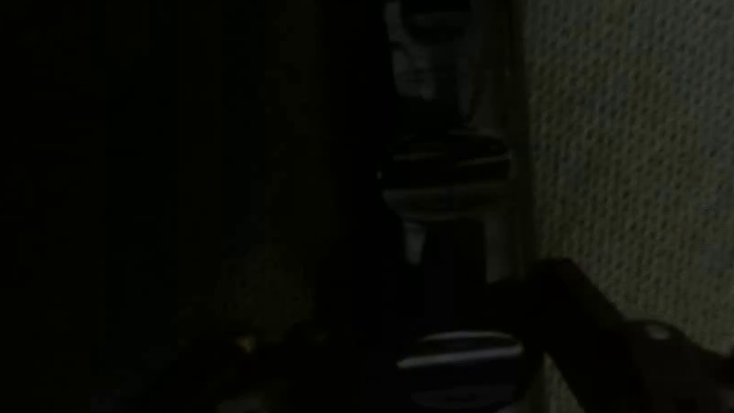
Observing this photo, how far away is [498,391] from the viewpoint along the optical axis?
15.7 centimetres

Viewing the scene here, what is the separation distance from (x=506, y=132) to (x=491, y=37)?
2.1 centimetres

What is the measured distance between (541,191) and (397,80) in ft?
0.184

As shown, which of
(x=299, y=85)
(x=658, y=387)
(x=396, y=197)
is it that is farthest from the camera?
(x=299, y=85)

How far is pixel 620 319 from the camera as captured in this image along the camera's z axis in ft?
0.446

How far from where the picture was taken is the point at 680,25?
178mm

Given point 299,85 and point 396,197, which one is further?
point 299,85

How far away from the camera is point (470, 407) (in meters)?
0.158

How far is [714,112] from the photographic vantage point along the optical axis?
0.182 metres

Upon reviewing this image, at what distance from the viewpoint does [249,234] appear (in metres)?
0.178

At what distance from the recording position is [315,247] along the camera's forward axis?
7.05 inches

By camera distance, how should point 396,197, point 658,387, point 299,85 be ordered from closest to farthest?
point 658,387
point 396,197
point 299,85

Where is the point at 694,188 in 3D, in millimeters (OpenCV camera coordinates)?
(87, -5, 184)

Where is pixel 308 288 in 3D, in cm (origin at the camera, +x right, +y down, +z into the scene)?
(-1.6, 2.2, 18.0)

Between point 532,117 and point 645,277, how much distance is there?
55 millimetres

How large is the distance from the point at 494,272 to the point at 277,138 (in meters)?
0.066

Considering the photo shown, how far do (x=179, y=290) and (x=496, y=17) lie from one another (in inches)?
4.21

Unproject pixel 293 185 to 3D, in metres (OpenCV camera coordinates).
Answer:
(-0.020, -0.006, 0.177)

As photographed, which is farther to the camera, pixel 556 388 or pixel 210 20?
pixel 556 388

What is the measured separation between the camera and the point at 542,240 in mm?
183

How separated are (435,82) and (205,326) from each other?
0.090 metres

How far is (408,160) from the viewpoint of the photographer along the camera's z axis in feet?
0.488

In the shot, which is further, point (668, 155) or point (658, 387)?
point (668, 155)
